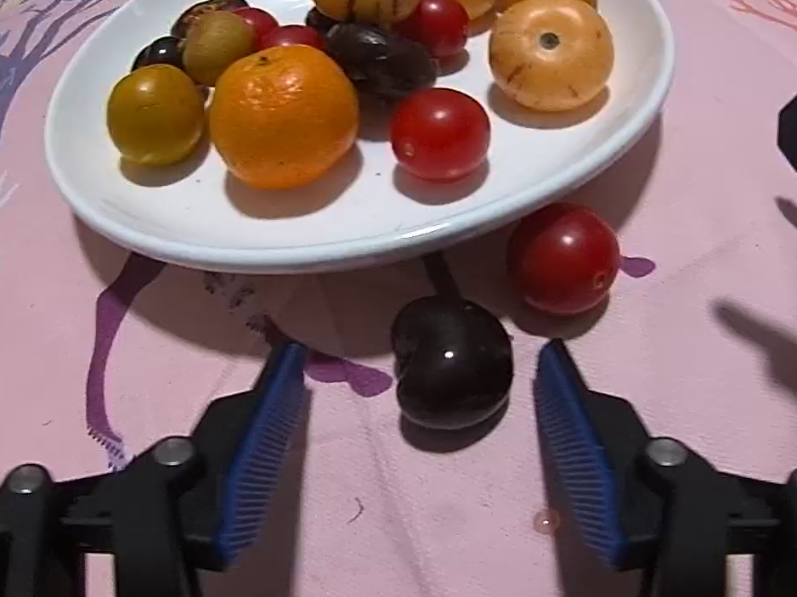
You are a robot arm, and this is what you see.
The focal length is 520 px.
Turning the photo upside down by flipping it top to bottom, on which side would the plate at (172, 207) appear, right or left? left
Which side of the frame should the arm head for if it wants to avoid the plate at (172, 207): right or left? right
